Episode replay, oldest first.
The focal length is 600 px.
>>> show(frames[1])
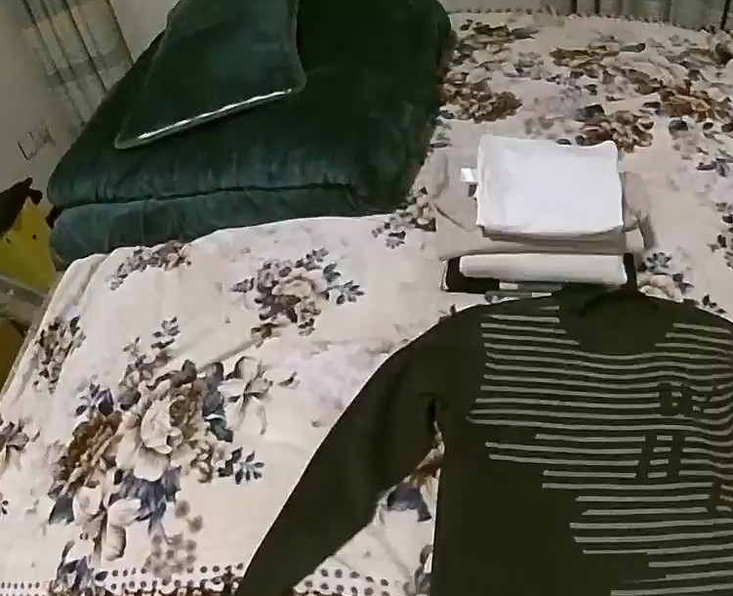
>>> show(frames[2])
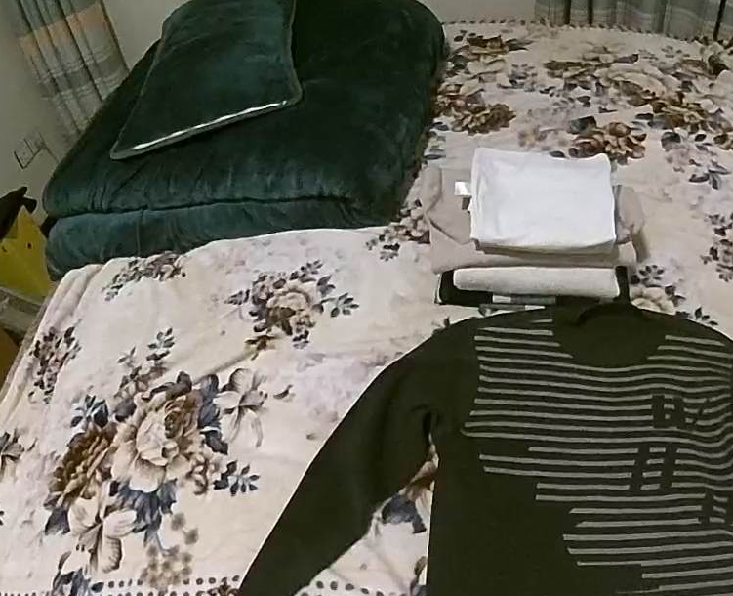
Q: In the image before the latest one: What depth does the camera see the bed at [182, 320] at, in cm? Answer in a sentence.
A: The z-distance from the camera to the bed at [182, 320] is 99.8cm.
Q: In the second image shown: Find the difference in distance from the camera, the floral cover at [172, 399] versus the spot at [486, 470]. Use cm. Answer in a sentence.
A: The front-to-back separation from the spot at [486, 470] back to the floral cover at [172, 399] is 18.8cm.
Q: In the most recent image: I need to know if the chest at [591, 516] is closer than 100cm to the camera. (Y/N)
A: Y.
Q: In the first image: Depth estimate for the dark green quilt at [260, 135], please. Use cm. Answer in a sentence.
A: The camera sees the dark green quilt at [260, 135] at a depth of 108.8cm.
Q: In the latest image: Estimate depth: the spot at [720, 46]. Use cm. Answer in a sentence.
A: Seen from the camera, the spot at [720, 46] lies at a depth of 140.8cm.
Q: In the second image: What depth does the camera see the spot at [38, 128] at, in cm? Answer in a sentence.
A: The distance from the camera to the spot at [38, 128] is 209.1cm.
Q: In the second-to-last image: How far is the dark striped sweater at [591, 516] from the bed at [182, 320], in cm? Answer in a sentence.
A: In the real scene, the dark striped sweater at [591, 516] and the bed at [182, 320] are separated by 72.6cm, point to point.
